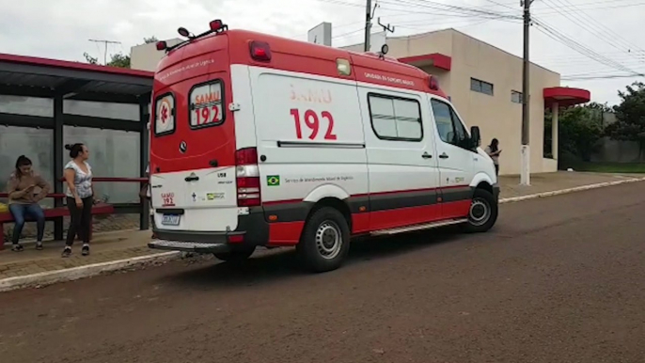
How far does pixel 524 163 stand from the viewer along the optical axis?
65.2ft

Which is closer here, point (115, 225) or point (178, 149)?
point (178, 149)

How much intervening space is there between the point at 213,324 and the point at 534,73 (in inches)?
1092

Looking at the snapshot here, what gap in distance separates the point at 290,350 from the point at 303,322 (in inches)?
26.4

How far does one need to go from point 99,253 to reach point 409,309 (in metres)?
5.13

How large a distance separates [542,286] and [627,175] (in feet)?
89.0

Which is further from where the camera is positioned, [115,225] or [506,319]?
[115,225]

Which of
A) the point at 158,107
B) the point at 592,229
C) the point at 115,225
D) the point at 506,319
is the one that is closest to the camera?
the point at 506,319

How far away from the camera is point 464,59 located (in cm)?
2311

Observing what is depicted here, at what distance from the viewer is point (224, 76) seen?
20.4 ft

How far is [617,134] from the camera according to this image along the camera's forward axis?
37.4m

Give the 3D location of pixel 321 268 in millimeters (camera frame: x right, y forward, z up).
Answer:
(-17, 6746, -1027)

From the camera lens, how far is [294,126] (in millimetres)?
6527

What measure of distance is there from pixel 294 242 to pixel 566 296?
2.89 m

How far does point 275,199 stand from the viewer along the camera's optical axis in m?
6.30

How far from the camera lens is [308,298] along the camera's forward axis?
567 cm

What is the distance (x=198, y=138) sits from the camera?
6.47 metres

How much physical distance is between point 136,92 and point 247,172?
5402mm

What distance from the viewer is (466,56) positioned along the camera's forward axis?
915 inches

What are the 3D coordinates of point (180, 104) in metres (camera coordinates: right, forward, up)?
(-1.69, 6.80, 0.91)

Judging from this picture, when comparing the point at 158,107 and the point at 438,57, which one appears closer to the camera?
the point at 158,107

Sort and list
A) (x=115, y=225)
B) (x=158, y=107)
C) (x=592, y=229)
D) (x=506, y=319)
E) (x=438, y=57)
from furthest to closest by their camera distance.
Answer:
(x=438, y=57) > (x=115, y=225) > (x=592, y=229) > (x=158, y=107) > (x=506, y=319)

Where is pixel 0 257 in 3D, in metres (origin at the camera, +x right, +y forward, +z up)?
(-4.55, 8.07, -1.07)
